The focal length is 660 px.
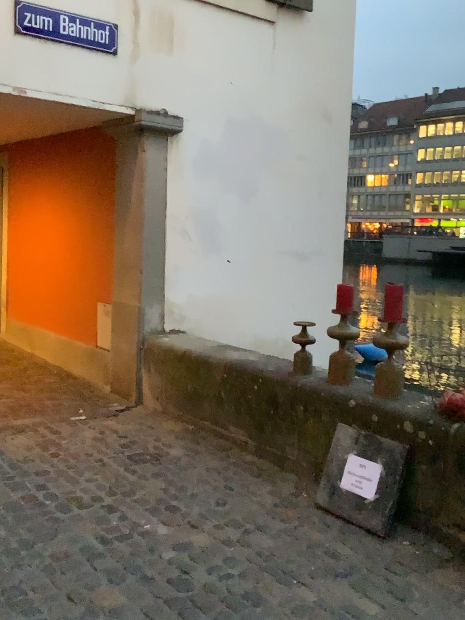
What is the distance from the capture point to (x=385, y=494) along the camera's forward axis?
3350mm

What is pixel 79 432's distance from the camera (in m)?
4.49

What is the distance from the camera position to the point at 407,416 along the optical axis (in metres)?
3.36

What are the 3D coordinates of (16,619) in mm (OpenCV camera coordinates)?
(-759, 1087, 2399)

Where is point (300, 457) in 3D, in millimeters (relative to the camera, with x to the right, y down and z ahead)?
(400, 861, 3937)

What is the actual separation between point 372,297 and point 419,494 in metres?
1.04

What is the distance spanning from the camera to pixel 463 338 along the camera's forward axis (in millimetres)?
3414

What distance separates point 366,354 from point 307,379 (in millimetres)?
408

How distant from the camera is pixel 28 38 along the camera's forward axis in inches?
170

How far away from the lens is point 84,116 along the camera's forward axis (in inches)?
184

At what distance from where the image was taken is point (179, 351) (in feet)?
15.8

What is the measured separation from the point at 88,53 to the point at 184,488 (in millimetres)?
3024

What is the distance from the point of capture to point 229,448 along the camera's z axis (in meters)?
4.37

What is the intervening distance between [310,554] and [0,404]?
267 centimetres

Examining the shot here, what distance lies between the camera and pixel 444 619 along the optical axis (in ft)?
8.52

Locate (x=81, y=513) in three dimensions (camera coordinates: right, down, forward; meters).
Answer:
(-0.73, 0.98, 3.28)

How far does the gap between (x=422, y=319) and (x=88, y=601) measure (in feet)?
6.86
